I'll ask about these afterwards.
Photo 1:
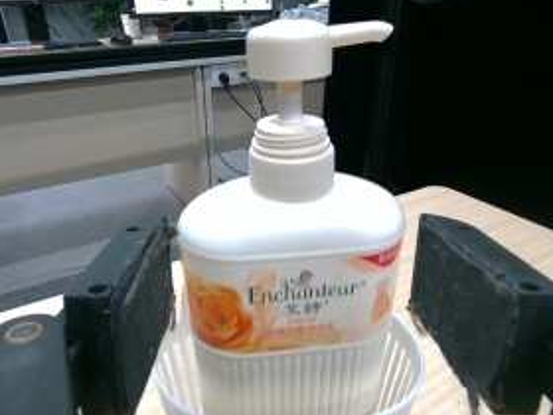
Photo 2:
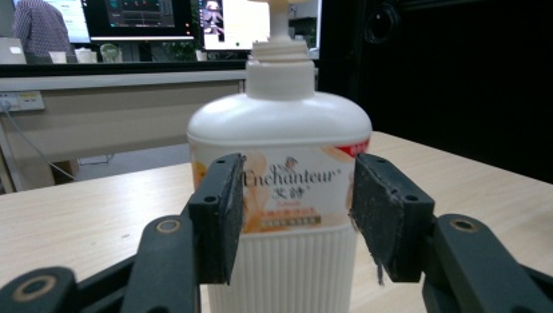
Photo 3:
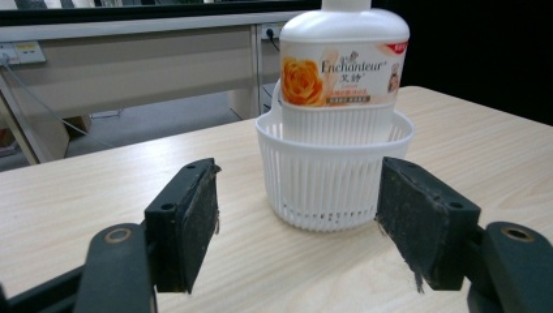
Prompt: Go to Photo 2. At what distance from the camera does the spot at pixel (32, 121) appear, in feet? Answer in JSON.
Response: {"answer_ft": 4.5}

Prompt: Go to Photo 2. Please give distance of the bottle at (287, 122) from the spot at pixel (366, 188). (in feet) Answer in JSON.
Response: {"answer_ft": 0.2}

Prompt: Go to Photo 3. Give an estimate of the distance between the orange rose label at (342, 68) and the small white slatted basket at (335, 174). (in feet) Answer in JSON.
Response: {"answer_ft": 0.3}

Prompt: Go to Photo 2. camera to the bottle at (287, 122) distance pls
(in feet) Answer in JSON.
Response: {"answer_ft": 0.4}

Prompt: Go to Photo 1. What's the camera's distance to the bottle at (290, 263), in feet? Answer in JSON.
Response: {"answer_ft": 0.6}

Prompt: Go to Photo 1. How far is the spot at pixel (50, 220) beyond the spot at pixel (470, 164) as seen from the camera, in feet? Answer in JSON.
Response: {"answer_ft": 2.3}

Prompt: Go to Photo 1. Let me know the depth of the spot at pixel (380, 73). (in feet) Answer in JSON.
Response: {"answer_ft": 4.5}

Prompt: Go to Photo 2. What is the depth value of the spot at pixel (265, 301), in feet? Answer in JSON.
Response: {"answer_ft": 0.5}

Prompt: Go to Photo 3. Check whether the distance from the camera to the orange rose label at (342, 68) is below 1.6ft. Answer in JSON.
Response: {"answer": true}

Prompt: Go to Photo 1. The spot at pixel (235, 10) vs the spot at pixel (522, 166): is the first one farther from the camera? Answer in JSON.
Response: {"answer": true}

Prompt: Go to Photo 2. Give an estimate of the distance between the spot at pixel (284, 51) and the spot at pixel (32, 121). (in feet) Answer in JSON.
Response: {"answer_ft": 5.6}

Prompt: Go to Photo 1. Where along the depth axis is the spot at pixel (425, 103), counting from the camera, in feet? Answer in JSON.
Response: {"answer_ft": 4.4}

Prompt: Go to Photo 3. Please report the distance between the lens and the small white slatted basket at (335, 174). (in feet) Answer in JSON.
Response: {"answer_ft": 0.8}

